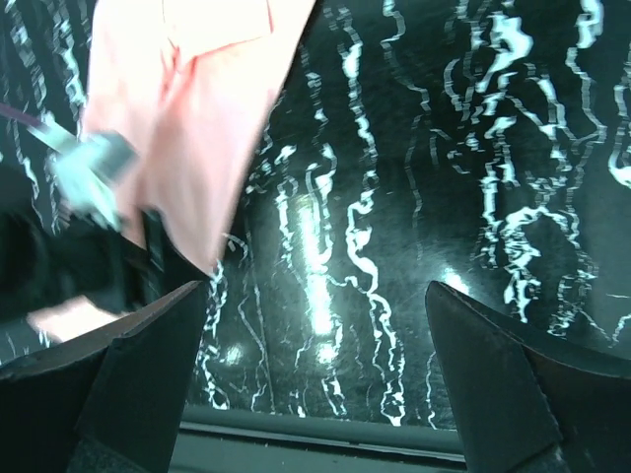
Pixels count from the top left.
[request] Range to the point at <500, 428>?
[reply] 90 millimeters.
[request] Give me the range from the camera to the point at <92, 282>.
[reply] 311 millimeters.
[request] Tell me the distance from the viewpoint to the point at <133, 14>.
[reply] 383 millimeters.
